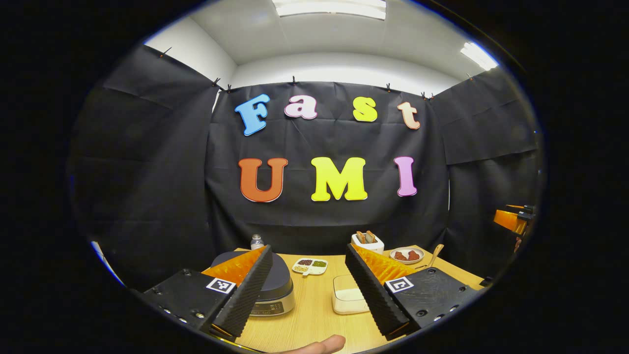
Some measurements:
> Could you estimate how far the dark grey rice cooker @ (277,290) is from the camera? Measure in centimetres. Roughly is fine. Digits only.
26
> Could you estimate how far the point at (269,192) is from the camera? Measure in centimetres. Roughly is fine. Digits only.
90
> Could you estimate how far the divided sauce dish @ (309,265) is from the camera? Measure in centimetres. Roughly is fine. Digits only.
65
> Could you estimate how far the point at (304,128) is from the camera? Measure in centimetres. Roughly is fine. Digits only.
94
